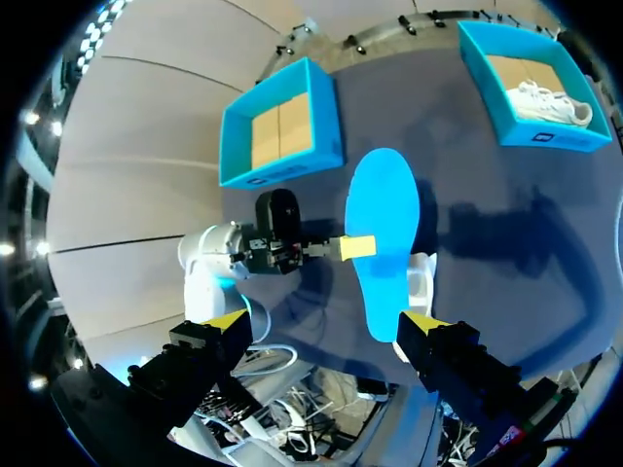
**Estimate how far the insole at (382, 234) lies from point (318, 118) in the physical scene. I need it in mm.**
333 millimeters

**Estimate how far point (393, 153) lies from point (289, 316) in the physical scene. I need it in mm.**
620 millimeters

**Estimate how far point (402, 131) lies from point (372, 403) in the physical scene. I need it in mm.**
2012 millimeters

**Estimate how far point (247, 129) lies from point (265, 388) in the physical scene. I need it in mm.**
1433 millimeters

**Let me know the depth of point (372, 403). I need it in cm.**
139 centimeters

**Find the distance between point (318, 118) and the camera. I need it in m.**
0.41 meters

